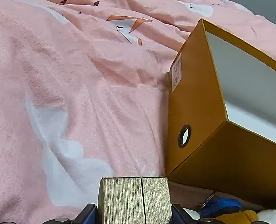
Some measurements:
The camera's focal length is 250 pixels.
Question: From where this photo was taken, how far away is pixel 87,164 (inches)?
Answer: That's 7.8 in.

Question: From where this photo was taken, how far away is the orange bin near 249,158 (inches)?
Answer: That's 9.2 in.

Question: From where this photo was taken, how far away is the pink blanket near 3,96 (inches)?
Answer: That's 5.3 in.

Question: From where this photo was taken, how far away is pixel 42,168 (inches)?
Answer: That's 5.7 in.

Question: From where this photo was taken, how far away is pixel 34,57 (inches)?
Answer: That's 7.9 in.

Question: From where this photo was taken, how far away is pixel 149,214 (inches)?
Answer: That's 5.0 in.

